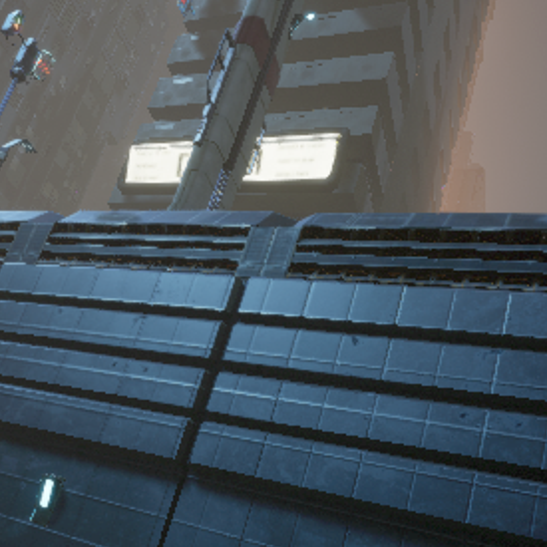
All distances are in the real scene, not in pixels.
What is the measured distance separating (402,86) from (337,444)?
27.8 meters

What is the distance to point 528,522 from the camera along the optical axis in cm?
812

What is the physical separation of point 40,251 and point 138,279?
132 inches

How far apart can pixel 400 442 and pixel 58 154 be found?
47.0m

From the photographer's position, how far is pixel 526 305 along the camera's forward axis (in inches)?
388

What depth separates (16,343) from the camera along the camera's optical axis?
12499 mm

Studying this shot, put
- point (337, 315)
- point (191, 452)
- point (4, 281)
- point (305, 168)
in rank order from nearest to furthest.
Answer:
point (191, 452) → point (337, 315) → point (4, 281) → point (305, 168)

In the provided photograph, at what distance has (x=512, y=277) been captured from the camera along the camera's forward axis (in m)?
11.0

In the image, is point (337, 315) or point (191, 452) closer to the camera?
point (191, 452)

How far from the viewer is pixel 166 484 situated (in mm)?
9955

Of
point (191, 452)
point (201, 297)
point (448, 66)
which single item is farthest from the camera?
point (448, 66)

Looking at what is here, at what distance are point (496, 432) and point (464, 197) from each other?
67.4 metres

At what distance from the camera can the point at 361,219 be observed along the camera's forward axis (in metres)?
12.6

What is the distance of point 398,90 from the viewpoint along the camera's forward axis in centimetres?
3263

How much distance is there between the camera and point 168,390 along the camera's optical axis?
422 inches

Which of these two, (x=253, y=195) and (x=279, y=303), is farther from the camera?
(x=253, y=195)

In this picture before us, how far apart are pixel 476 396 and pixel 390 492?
71.9 inches

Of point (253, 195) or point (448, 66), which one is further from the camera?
point (448, 66)

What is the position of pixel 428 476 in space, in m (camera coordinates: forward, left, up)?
(8.76, -2.12, -2.83)

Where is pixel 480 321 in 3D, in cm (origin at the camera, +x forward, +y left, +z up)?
(990, -297, -79)

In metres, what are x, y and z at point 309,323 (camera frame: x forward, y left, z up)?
(10.78, -0.55, -0.89)

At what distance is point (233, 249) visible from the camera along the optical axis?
12983 mm

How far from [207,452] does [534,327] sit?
201 inches
